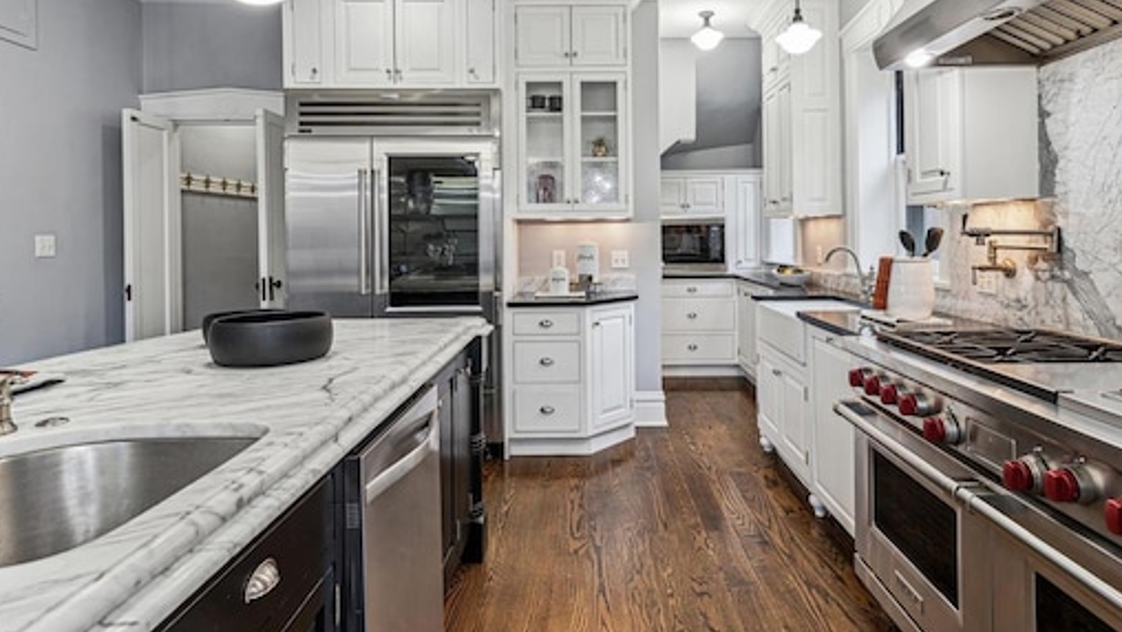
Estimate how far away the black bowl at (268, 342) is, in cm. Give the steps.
Edge pixels: (205, 340), (333, 336)
Physical span ≈ 29.2 cm
Span in the image = √((333 − 205)² + (340 − 336)²) = 128 px
Focal length ≈ 670 px
Distance = focal length × physical span ÷ span in the image = 670 × 29.2 ÷ 128 = 152.8 cm
